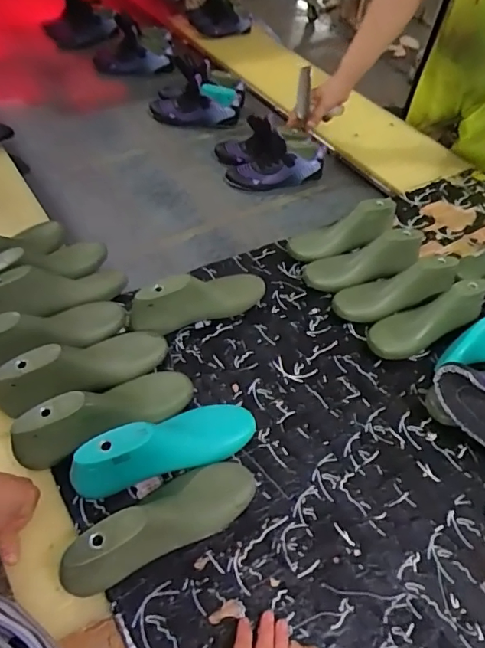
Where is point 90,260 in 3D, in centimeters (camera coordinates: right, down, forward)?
(-27.1, -11.4, 87.8)

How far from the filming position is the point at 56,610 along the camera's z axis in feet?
1.794

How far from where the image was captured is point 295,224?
109.7 centimetres

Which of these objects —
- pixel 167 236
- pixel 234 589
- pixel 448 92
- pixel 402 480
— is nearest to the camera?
pixel 234 589

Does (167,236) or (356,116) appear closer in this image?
(167,236)

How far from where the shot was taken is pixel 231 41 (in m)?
1.573

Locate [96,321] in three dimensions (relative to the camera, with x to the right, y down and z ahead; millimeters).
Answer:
(-226, -4, 762)

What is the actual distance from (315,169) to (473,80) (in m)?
0.409

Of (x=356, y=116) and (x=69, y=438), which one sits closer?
(x=69, y=438)

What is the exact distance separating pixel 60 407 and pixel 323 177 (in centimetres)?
85.8

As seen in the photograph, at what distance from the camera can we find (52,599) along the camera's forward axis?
1.816ft

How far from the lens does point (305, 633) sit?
1.782 feet

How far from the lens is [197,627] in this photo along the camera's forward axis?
0.537m

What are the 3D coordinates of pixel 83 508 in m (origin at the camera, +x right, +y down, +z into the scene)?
(-0.198, 0.228, 0.612)

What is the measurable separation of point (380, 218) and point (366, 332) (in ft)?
0.845

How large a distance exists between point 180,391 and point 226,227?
51.4 cm

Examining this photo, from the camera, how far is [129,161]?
1.222 meters

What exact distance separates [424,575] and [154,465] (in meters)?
0.351

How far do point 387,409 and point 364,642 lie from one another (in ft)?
1.026

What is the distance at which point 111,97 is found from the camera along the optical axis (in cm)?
152.5

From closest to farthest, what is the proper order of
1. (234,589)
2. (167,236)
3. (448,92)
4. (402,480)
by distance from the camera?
(234,589), (402,480), (167,236), (448,92)

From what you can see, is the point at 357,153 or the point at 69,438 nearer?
the point at 69,438

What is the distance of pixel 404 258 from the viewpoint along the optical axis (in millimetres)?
881
